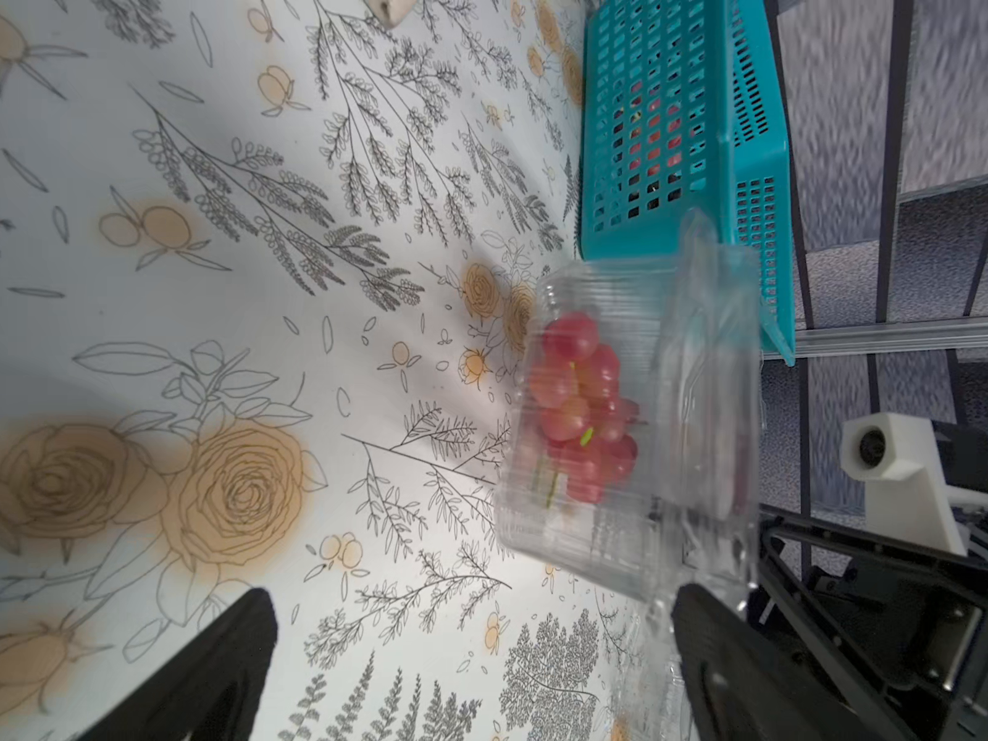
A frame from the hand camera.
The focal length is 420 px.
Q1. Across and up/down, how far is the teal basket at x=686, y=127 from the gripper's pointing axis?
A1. right 5.0 inches, up 3.8 inches

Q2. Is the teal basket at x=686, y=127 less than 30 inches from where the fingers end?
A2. yes

